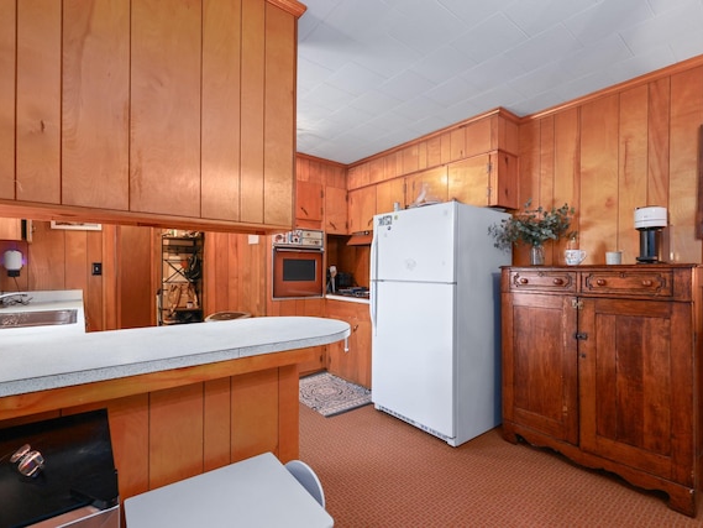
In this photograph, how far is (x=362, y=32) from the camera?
1.89 meters

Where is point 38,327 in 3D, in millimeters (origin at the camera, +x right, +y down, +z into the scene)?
(-1554, 315, 1903)

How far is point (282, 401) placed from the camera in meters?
1.42

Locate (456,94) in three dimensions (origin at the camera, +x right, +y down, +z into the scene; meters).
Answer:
(0.74, -1.18, 2.52)

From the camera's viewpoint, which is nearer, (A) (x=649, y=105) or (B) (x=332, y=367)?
(A) (x=649, y=105)

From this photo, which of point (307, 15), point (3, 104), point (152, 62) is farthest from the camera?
point (307, 15)

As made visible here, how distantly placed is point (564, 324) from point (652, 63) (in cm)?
164

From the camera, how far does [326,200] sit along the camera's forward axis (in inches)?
163

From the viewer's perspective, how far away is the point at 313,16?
1.78 meters

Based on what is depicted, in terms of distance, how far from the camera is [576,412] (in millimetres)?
2108

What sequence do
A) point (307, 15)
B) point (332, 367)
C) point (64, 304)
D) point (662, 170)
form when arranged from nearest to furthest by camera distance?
point (307, 15)
point (662, 170)
point (64, 304)
point (332, 367)

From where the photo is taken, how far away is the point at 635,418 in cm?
188

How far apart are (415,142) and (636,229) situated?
1946 mm

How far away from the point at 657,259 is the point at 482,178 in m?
1.27

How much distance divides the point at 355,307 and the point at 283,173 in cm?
225

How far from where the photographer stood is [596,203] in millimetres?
2487

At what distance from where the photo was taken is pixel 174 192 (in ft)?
4.38

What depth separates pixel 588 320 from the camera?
81.5 inches

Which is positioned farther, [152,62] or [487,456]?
[487,456]

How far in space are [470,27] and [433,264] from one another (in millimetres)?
1399

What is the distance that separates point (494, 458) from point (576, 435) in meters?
0.51

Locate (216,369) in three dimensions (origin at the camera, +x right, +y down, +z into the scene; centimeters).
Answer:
(-39, 31, 109)

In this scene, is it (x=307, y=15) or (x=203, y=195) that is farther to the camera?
(x=307, y=15)
